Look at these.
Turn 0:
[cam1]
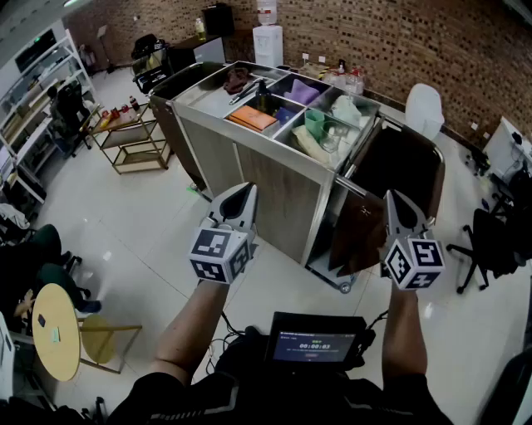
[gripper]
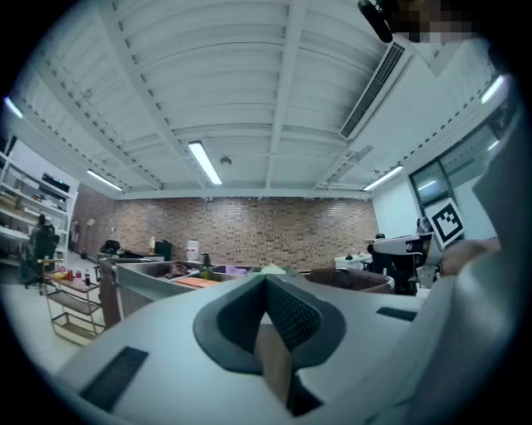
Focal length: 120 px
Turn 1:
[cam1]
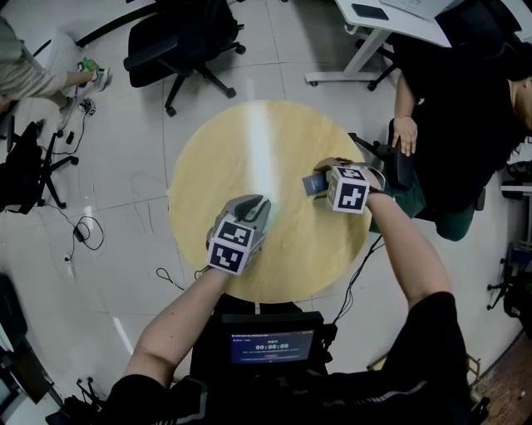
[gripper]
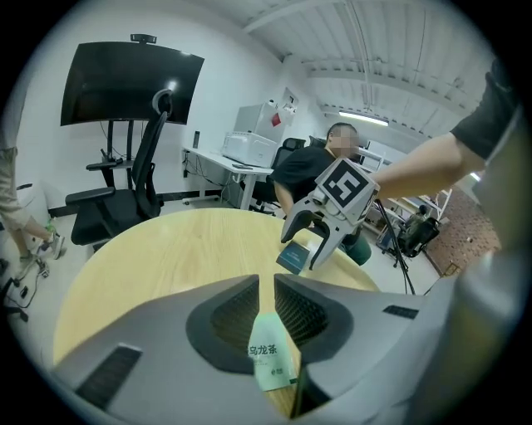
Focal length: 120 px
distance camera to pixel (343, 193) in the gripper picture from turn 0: 4.5 metres
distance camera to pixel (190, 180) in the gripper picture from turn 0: 4.6 metres
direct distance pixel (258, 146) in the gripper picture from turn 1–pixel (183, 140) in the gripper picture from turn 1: 1.6 metres
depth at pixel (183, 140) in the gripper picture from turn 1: 1.9 metres
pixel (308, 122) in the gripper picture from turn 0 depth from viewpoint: 2.3 metres
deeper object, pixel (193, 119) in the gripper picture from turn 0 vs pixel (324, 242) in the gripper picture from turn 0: pixel (324, 242) in the gripper picture from turn 0
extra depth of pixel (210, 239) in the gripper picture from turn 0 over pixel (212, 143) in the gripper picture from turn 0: 1.5 metres
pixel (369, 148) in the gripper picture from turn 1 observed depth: 5.1 metres
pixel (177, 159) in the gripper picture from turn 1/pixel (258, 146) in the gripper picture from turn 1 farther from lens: pixel (177, 159) in the gripper picture from turn 1
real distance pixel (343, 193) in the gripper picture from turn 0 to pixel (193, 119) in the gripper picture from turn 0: 5.3 metres
